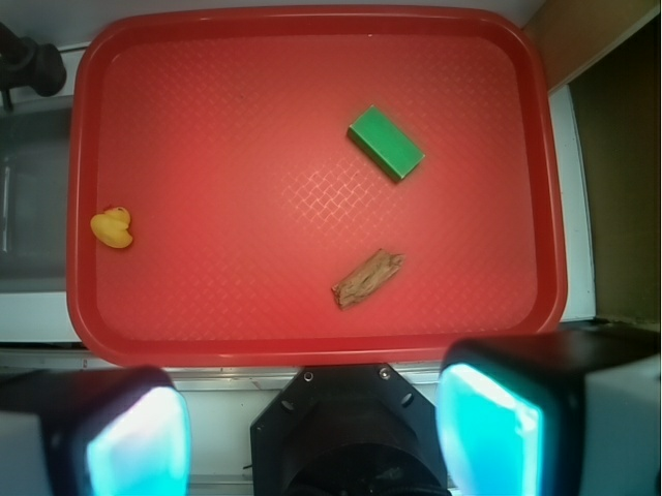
Straight-line distance, the yellow duck at (112, 227) to the green block at (385, 143): 22.0 centimeters.
Seen from the camera, the green block at (385, 143) lies at a depth of 26.2 centimeters.
The surface at (186, 144) is at a depth of 27.7 centimeters.
Going straight from the surface at (209, 374) to the surface at (398, 271) covers 17.2 centimeters.
The surface at (18, 169) has a depth from the camera of 28.6 centimeters.
The camera sees the surface at (368, 90) at a depth of 27.8 centimeters.
